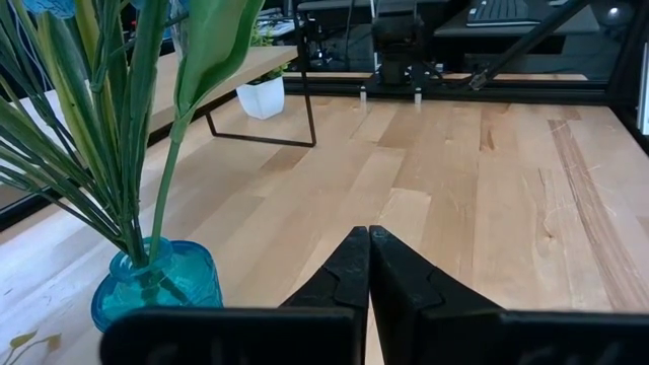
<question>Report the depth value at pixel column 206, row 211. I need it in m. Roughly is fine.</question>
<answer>About 0.39 metres.</answer>
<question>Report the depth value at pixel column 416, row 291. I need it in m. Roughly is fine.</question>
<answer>About 0.06 metres.</answer>
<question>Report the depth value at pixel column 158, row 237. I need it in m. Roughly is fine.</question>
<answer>About 0.18 metres.</answer>
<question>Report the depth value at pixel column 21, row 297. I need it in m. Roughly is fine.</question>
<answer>About 0.30 metres.</answer>
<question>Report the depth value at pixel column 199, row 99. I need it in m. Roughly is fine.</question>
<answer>About 0.14 metres.</answer>
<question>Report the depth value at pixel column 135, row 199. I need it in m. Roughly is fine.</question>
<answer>About 0.16 metres.</answer>
